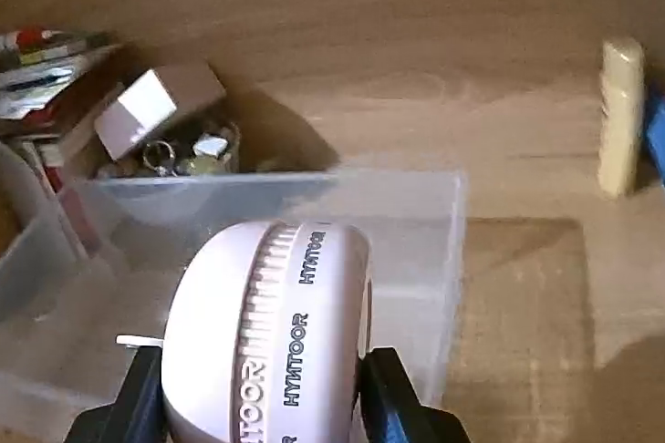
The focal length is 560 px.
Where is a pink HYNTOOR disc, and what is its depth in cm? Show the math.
Position in the image: (271, 357)
Edge pixels: (162, 340), (356, 371)
Size in pixels = sqrt((356 - 162)^2 + (371 - 340)^2) = 196 px
Actual size ≈ 3.6 cm
Depth = focal length * actual size / size in pixels = 560 * 3.6 / 196 = 10.3 cm
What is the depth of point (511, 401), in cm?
23.9
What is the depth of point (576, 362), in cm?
24.1
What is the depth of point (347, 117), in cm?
40.8
